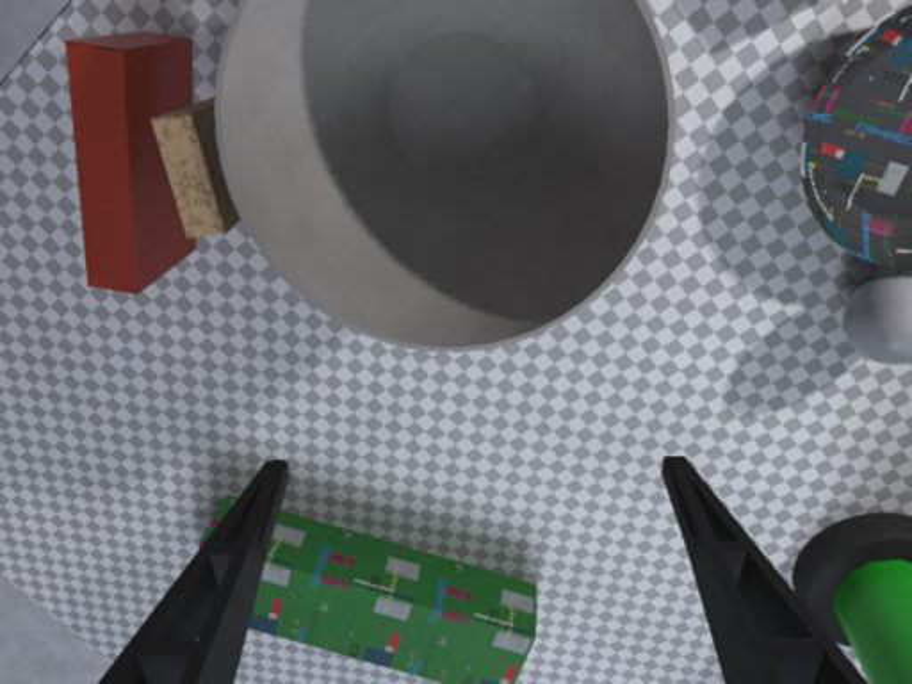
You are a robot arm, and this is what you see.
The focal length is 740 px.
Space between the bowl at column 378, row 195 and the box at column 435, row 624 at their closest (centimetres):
18.7
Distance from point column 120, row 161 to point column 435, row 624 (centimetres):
30.3
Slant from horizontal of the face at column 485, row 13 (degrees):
50
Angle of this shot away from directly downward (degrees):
26
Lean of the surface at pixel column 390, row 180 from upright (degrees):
39
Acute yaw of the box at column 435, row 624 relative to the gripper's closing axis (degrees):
17
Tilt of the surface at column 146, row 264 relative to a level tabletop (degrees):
90
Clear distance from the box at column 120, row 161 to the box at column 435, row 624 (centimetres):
16.2
